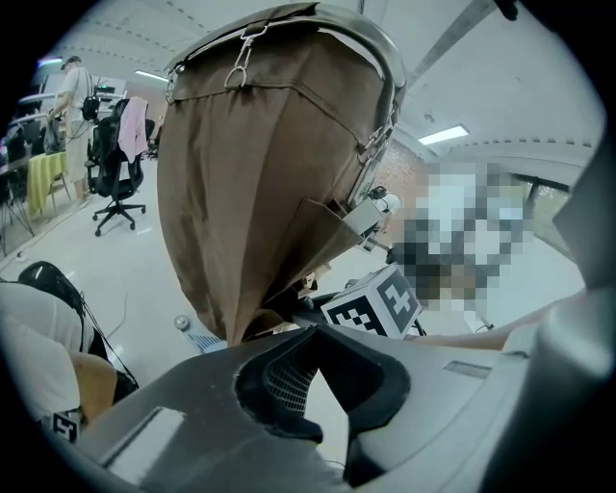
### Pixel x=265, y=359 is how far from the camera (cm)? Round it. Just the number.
6

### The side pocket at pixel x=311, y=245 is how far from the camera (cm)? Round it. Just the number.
17

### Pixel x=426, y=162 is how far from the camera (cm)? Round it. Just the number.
243

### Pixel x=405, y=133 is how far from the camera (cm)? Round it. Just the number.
227

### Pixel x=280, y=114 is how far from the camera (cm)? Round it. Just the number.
8

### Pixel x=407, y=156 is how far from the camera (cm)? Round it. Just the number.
249

